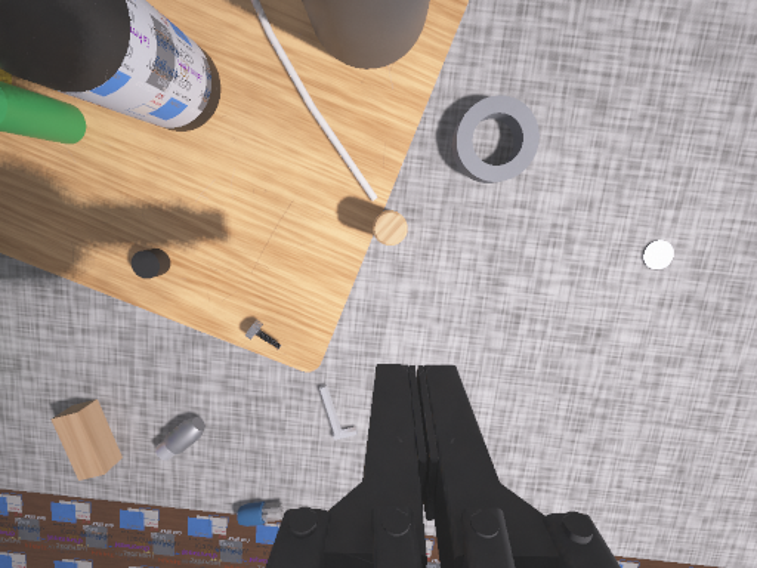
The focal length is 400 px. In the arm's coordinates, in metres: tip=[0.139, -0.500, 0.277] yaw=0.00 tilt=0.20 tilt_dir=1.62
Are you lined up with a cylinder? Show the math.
Cylinder: at (389, 228)
Going straight down, the gripper lands at: (397, 278)
Offset right in the picture ≈ -0.007 m
Offset up in the picture ≈ 0.039 m
Picture right, in the arm's axes = (cos(yaw), sin(yaw)) = (cos(0.00), sin(0.00)) = (1.000, 0.000)
Picture up, in the arm's axes = (-sin(yaw), cos(yaw)) = (0.000, 1.000)
Move = offset right × picture right + offset up × picture up = -0.007 × (1.000, 0.000) + 0.039 × (0.000, 1.000) = (-0.007, 0.039) m
Target = tip + move = (0.139, -0.500) + (-0.007, 0.039) = (0.132, -0.461) m
Distance to move = √((-0.007)² + 0.039²) = 0.040 m
Lined up (within 0.02 m)? 0.040 ≥ 0.02, so no
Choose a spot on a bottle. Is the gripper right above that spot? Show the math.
Bottle: at (111, 58)
Going straight down, the gripper lands at: (397, 278)
Offset right in the picture ≈ -0.126 m
Offset up in the picture ≈ 0.112 m
Picture right, in the arm's axes = (cos(yaw), sin(yaw)) = (cos(0.00), sin(0.00)) = (1.000, 0.000)
Picture up, in the arm's axes = (-sin(yaw), cos(yaw)) = (0.000, 1.000)
Move = offset right × picture right + offset up × picture up = -0.126 × (1.000, 0.000) + 0.112 × (0.000, 1.000) = (-0.126, 0.112) m
Target = tip + move = (0.139, -0.500) + (-0.126, 0.112) = (0.013, -0.388) m
Distance to move = √((-0.126)² + 0.112²) = 0.169 m
Lined up (within 0.02 m)? 0.169 ≥ 0.02, so no
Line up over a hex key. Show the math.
Hex key: at (333, 416)
Going straight down, the gripper lands at: (397, 278)
Offset right in the picture ≈ -0.048 m
Offset up in the picture ≈ -0.106 m
Picture right, in the arm's axes = (cos(yaw), sin(yaw)) = (cos(0.00), sin(0.00)) = (1.000, 0.000)
Picture up, in the arm's axes = (-sin(yaw), cos(yaw)) = (0.000, 1.000)
Move = offset right × picture right + offset up × picture up = -0.048 × (1.000, 0.000) + (-0.106) × (0.000, 1.000) = (-0.048, -0.106) m
Target = tip + move = (0.139, -0.500) + (-0.048, -0.106) = (0.091, -0.606) m
Distance to move = √((-0.048)² + (-0.106)²) = 0.116 m
Lined up before the move (within 0.02 m)? 0.116 ≥ 0.02, so no
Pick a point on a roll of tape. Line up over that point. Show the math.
Roll of tape: at (518, 127)
Going straight down, the gripper lands at: (397, 278)
Offset right in the picture ≈ 0.075 m
Offset up in the picture ≈ 0.102 m
Picture right, in the arm's axes = (cos(yaw), sin(yaw)) = (cos(0.00), sin(0.00)) = (1.000, 0.000)
Picture up, in the arm's axes = (-sin(yaw), cos(yaw)) = (0.000, 1.000)
Move = offset right × picture right + offset up × picture up = 0.075 × (1.000, 0.000) + 0.102 × (0.000, 1.000) = (0.075, 0.102) m
Target = tip + move = (0.139, -0.500) + (0.075, 0.102) = (0.214, -0.398) m
Distance to move = √(0.075² + 0.102²) = 0.127 m
Lined up before the move (within 0.02 m)? 0.127 ≥ 0.02, so no
